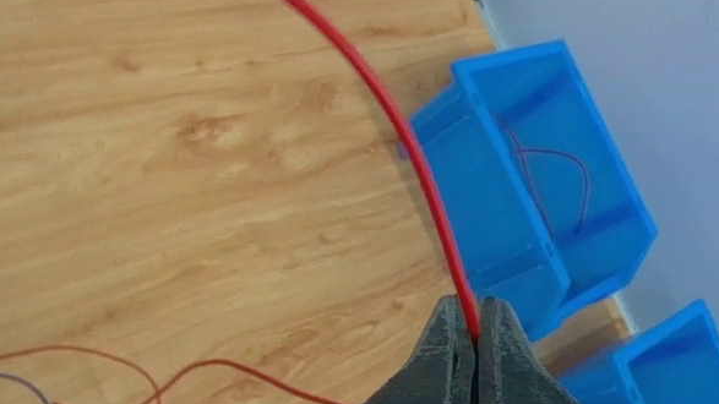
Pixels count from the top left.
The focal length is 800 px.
Measured from the camera, point (582, 63) sits behind point (45, 247) by 12.0 in.
The depth of point (602, 190) is 28.7 in.
Point (288, 27) appears at a camera distance of 28.1 in.
As the crow flies, point (582, 63) to point (45, 247) is 22.4 in.
